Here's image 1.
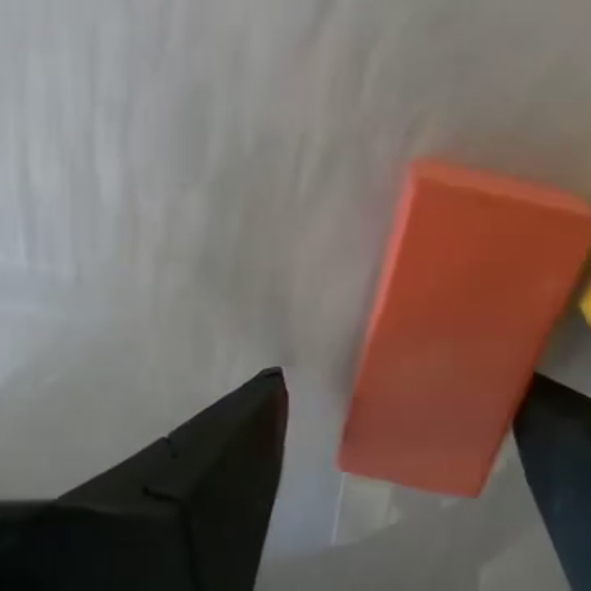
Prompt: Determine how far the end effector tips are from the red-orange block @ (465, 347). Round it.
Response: 1 in

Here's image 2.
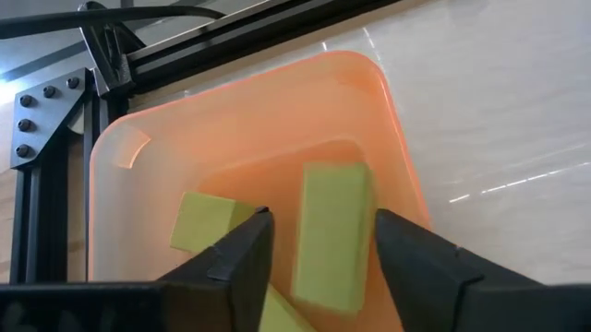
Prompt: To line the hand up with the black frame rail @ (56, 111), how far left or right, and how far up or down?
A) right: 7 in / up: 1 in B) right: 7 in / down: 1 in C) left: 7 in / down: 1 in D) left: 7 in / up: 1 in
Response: D

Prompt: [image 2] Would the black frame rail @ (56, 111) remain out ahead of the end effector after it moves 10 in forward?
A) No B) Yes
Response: A

